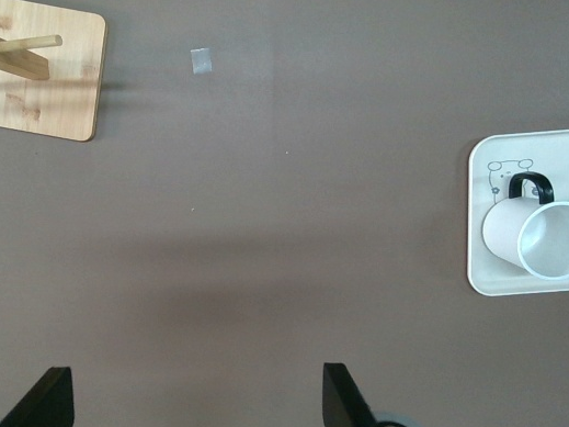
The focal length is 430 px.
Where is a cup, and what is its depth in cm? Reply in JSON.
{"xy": [538, 253], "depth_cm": 57.0}
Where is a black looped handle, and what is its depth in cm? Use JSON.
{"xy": [544, 187], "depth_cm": 51.2}
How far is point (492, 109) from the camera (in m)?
0.549
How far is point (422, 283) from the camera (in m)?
0.586
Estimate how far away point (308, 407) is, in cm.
61.6
